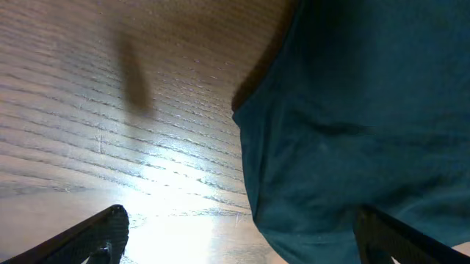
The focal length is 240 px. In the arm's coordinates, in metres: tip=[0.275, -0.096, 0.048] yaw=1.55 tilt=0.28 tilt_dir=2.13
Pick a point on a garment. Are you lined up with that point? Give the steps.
Garment: pixel (351, 119)
Where the gripper would land: (213, 156)
Error right in the picture ≈ 0.096 m
Error up in the picture ≈ 0.020 m
Picture right, in the arm's axes = (cos(yaw), sin(yaw)) = (cos(1.55), sin(1.55)) = (0.021, 1.000)
Picture up, in the arm's axes = (-sin(yaw), cos(yaw)) = (-1.000, 0.021)
Move = error right × picture right + error up × picture up = 0.096 × (0.021, 1.000) + 0.020 × (-1.000, 0.021) = (-0.018, 0.096) m
Target = tip + move = (0.275, -0.096) + (-0.018, 0.096) = (0.257, 0.000) m
Length of the move = √((-0.018)² + 0.096²) = 0.098 m
Lined up (within 0.02 m)? 0.098 ≥ 0.02, so no
